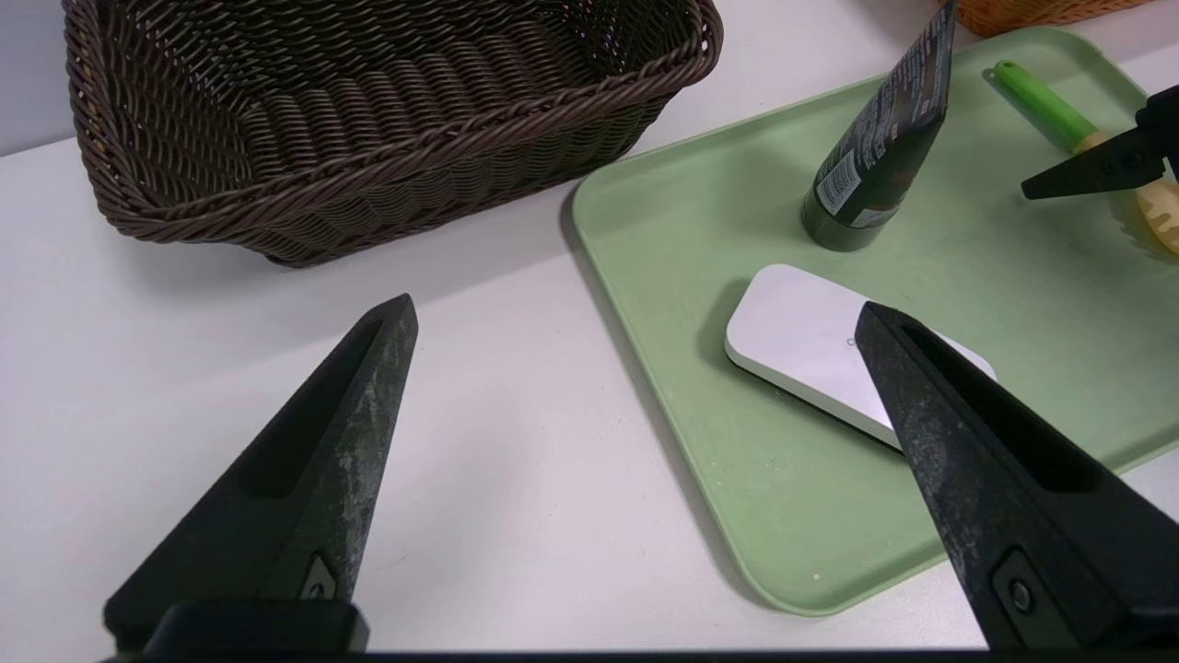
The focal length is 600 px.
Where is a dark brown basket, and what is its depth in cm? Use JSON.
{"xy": [300, 127], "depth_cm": 37.5}
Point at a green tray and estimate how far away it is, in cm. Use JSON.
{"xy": [1029, 277], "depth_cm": 33.9}
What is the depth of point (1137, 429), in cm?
30.2
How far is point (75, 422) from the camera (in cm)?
31.2
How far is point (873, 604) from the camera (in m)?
0.271
